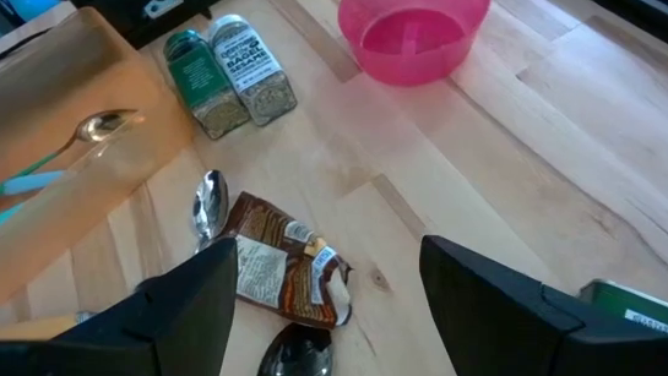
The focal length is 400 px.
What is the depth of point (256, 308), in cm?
28.3
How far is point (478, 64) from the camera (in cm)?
32.9
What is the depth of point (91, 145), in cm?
38.5
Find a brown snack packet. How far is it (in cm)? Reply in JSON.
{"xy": [294, 271], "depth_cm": 26.3}
